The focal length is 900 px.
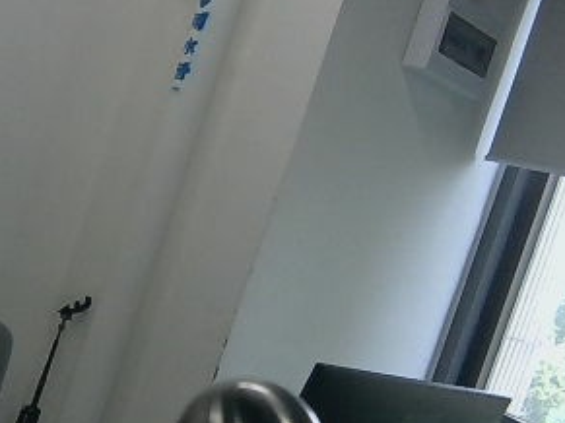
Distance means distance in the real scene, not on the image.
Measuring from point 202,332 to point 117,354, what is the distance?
0.343 metres

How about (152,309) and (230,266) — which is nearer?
(230,266)

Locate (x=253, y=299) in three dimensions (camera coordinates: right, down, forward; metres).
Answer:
(-0.080, 0.243, 2.480)

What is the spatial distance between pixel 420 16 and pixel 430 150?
414 millimetres

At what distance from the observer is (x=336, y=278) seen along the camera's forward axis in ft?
8.796

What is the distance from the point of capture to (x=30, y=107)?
271.1 centimetres

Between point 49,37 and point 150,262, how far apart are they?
2.459 ft

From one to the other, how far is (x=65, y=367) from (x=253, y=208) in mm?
921

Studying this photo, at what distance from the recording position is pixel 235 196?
2548 millimetres

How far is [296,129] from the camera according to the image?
244.8 cm

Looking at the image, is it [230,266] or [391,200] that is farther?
[391,200]

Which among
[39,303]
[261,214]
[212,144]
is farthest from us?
[39,303]

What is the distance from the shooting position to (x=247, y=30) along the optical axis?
2.651 m

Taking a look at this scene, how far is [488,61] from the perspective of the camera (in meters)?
2.788

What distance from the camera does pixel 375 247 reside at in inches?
108.86

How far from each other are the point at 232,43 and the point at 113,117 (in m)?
0.499

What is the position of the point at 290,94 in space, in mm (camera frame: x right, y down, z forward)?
(19, -320, 2485)

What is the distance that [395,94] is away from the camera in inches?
104.67

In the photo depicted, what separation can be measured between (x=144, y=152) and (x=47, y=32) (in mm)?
471

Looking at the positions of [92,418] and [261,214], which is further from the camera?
[92,418]

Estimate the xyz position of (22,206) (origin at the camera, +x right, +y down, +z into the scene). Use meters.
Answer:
(-0.813, -0.016, 2.766)

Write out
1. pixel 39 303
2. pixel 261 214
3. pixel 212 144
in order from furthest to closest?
pixel 39 303 > pixel 212 144 > pixel 261 214

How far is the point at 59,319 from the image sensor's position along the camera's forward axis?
9.658 ft
